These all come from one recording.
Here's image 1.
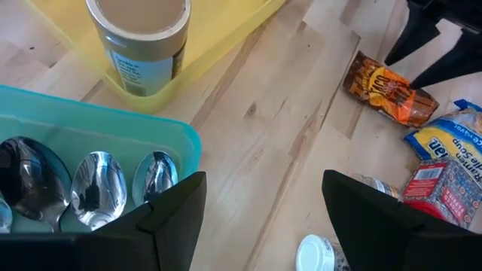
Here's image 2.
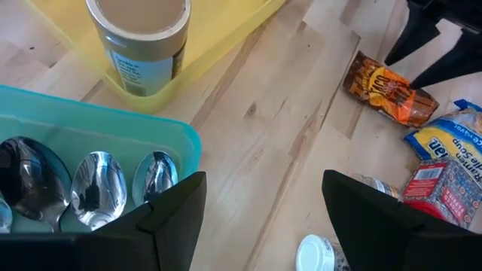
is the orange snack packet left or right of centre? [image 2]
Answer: right
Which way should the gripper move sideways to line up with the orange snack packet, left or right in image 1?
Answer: right
